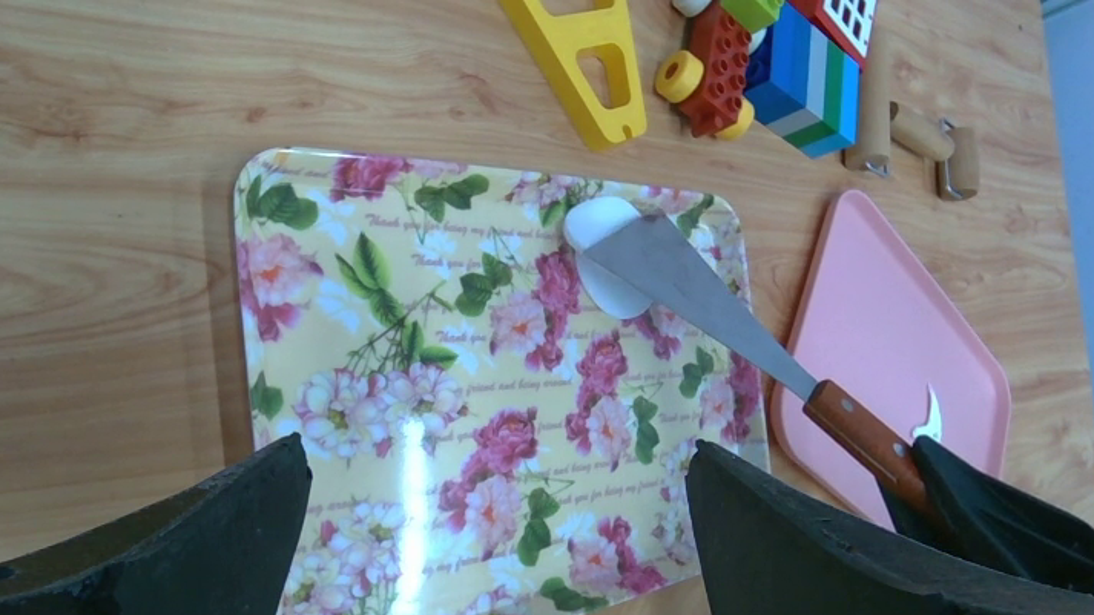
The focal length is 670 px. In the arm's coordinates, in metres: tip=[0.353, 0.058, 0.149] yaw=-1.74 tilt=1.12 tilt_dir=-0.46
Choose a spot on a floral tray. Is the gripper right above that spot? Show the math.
Floral tray: pixel (497, 413)
Going straight down, the gripper lands at: (320, 457)
Gap right in the image ≈ 0.082 m
Gap up in the image ≈ 0.022 m
Image right, in the arm's axes = (cos(yaw), sin(yaw)) = (cos(-1.74), sin(-1.74)) = (-0.168, -0.986)
Image up, in the arm's axes = (-sin(yaw), cos(yaw)) = (0.986, -0.168)
Move = gap right × image right + gap up × image up = 0.082 × (-0.168, -0.986) + 0.022 × (0.986, -0.168) = (0.008, -0.085) m
Target = tip + move = (0.353, 0.058) + (0.008, -0.085) = (0.361, -0.027) m
Distance to move = √(0.008² + (-0.085)²) = 0.085 m
Lined up (within 0.02 m)? 0.085 ≥ 0.02, so no
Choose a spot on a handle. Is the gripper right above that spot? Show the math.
Handle: pixel (855, 428)
Going straight down, the gripper lands at: (320, 457)
Gap right in the image ≈ 0.224 m
Gap up in the image ≈ 0.017 m
Image right, in the arm's axes = (cos(yaw), sin(yaw)) = (cos(-1.74), sin(-1.74)) = (-0.168, -0.986)
Image up, in the arm's axes = (-sin(yaw), cos(yaw)) = (0.986, -0.168)
Move = gap right × image right + gap up × image up = 0.224 × (-0.168, -0.986) + 0.017 × (0.986, -0.168) = (-0.021, -0.224) m
Target = tip + move = (0.353, 0.058) + (-0.021, -0.224) = (0.332, -0.166) m
Distance to move = √((-0.021)² + (-0.224)²) = 0.225 m
Lined up (within 0.02 m)? 0.225 ≥ 0.02, so no
